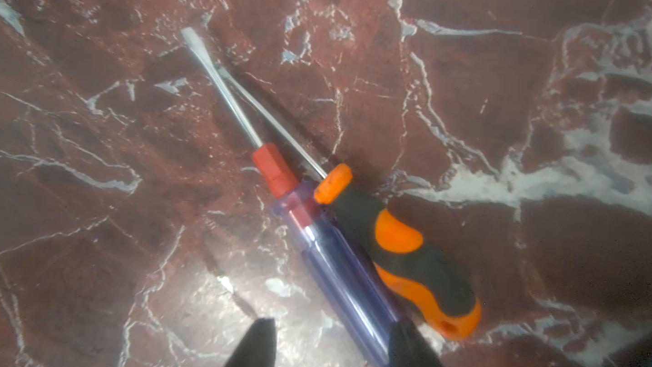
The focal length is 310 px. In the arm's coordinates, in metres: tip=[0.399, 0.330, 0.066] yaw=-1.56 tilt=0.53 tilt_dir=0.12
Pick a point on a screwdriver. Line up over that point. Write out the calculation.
Screwdriver: pixel (343, 271)
Where the gripper would land: (338, 295)
Offset right in the picture ≈ 0.002 m
Offset up in the picture ≈ 0.009 m
Picture right, in the arm's axes = (cos(yaw), sin(yaw)) = (cos(-1.56), sin(-1.56)) = (0.011, -1.000)
Picture up, in the arm's axes = (-sin(yaw), cos(yaw)) = (1.000, 0.011)
Move = offset right × picture right + offset up × picture up = 0.002 × (0.011, -1.000) + 0.009 × (1.000, 0.011) = (0.009, -0.002) m
New position = tip + move = (0.399, 0.330) + (0.009, -0.002) = (0.408, 0.328) m
Length of the move = √(0.009² + (-0.002)²) = 0.009 m
Already lined up (within 0.02 m)? 0.009 < 0.02, so yes
